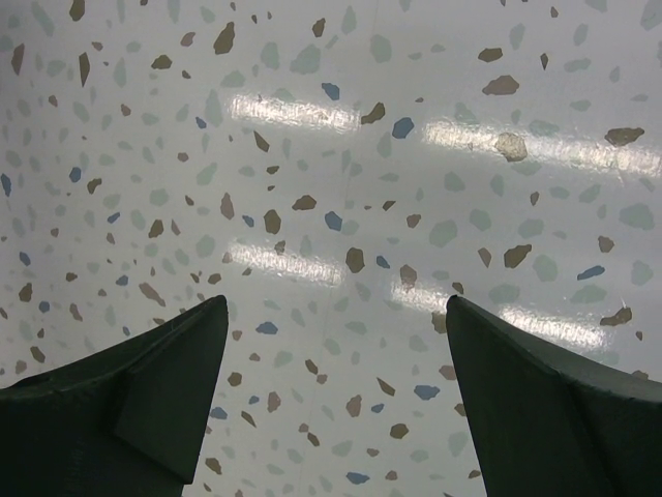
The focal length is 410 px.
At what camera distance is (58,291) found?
397mm

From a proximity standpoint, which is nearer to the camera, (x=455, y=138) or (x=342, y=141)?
(x=455, y=138)

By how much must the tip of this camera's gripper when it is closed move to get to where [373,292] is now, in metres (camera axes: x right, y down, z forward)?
(0.027, 0.010, 0.154)

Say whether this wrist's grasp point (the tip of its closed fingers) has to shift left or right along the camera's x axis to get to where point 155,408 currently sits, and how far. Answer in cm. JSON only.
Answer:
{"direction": "left", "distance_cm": 4.0}

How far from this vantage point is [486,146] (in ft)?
0.860

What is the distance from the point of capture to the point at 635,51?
230 mm

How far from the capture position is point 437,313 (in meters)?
0.293

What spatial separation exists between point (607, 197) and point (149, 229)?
346 mm

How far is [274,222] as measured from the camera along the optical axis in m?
0.315

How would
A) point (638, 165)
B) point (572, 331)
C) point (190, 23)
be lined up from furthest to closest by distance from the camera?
point (190, 23) > point (572, 331) > point (638, 165)

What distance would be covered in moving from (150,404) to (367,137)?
23.4cm

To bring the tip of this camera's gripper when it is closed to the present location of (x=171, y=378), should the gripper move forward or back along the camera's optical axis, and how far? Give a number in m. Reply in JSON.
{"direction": "back", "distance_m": 0.052}

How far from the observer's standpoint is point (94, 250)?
1.224 ft

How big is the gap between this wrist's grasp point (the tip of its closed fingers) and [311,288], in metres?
0.169

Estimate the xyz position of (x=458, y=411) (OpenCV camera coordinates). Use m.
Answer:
(0.089, 0.117, 0.302)

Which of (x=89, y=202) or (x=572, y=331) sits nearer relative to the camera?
(x=572, y=331)

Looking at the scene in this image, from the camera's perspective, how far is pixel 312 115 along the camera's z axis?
0.954ft

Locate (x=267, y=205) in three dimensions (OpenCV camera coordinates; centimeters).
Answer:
(-5.5, -3.8, 31.4)

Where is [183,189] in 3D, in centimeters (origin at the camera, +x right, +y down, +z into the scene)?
(-12.8, -5.3, 33.3)

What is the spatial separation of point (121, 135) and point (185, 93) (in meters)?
0.073

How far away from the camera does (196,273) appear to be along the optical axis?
34.6 centimetres

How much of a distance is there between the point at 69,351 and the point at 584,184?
18.75 inches

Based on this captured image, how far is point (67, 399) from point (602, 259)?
0.936 ft

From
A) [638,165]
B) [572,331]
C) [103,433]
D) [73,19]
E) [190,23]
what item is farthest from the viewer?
[73,19]

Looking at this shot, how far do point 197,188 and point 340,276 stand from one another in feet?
0.452

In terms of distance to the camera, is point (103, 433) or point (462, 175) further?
point (462, 175)

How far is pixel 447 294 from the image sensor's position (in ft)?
0.945
